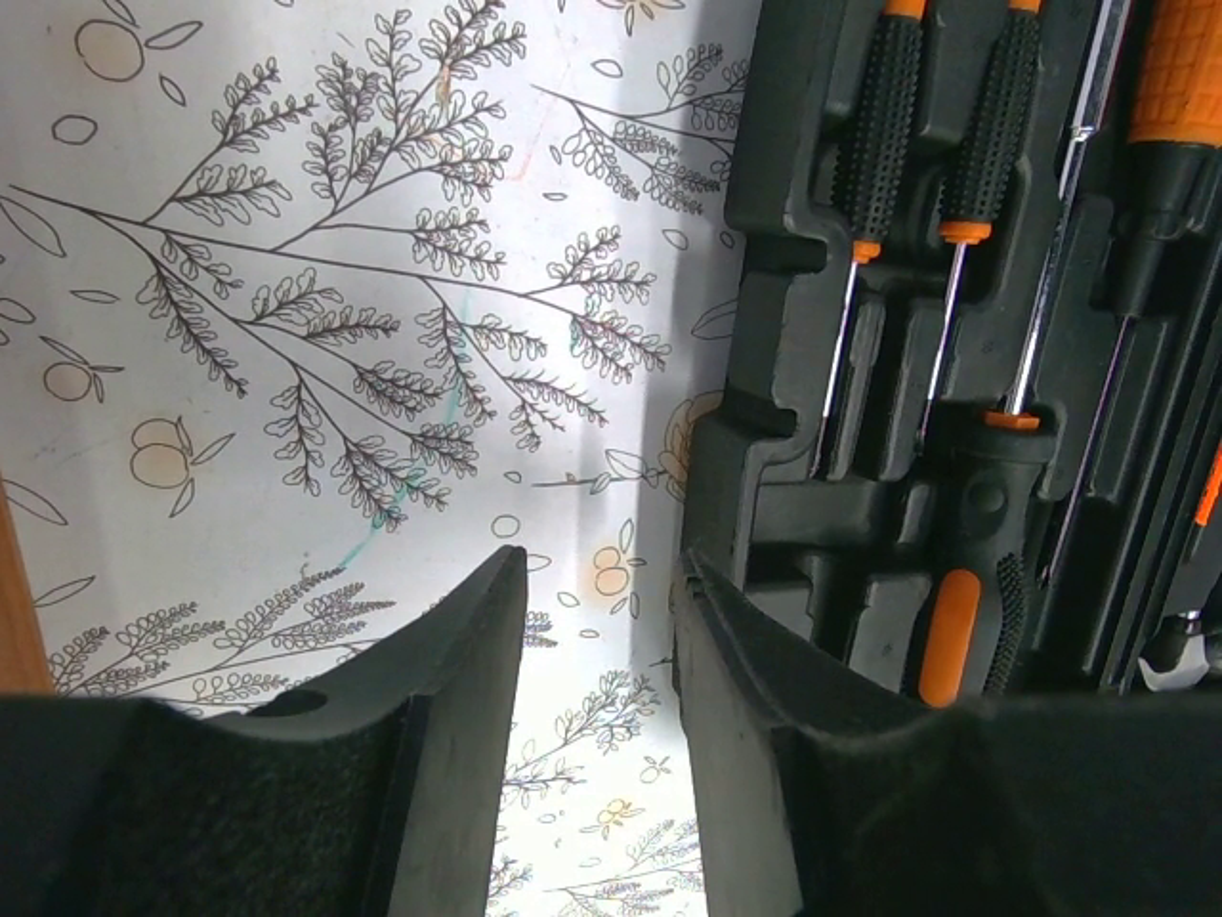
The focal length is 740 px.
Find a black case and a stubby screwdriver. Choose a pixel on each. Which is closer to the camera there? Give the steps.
Black case: pixel (829, 553), depth ≈ 19.1 cm
Stubby screwdriver: pixel (974, 195), depth ≈ 16.0 cm
Compare the depths: 16.0 < 19.1
Closer to the camera: stubby screwdriver
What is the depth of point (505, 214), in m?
0.149
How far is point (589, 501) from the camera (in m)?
0.175
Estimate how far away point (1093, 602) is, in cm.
22.3
